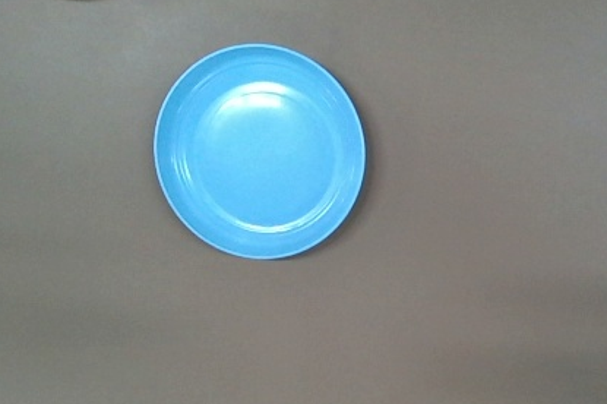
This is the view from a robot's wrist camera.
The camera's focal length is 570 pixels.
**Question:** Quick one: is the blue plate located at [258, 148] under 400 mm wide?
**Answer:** yep

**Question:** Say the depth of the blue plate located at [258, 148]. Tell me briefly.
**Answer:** Estimated at 544 mm.

